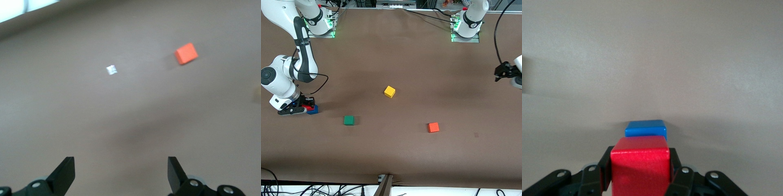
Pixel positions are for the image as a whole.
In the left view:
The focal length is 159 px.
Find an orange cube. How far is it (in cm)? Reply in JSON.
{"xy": [186, 53], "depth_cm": 50.9}
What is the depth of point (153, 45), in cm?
54.7
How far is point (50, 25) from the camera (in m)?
0.56
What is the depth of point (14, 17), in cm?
55.7
